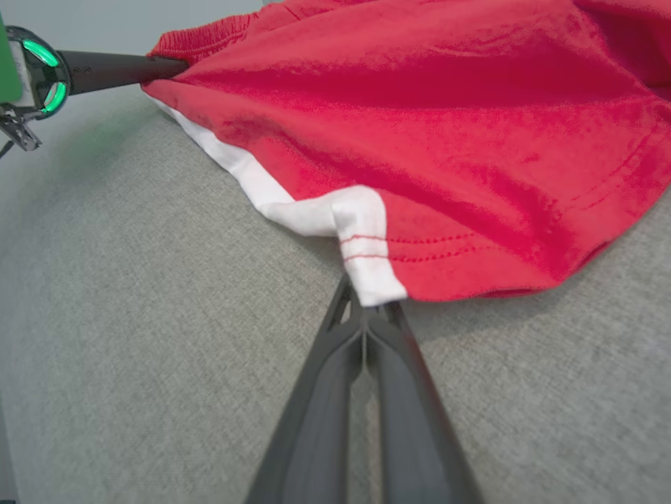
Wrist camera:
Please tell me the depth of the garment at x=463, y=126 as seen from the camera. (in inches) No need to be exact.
The depth is 6 inches.
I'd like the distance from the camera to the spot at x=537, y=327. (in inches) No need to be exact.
That's 4 inches.
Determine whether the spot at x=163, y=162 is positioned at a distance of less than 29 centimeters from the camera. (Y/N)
Y
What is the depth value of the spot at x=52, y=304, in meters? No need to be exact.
About 0.17 meters.
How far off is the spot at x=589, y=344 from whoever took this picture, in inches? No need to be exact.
Its depth is about 4 inches.
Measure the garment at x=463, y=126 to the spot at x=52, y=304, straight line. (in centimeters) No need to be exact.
That's roughly 21 centimeters.
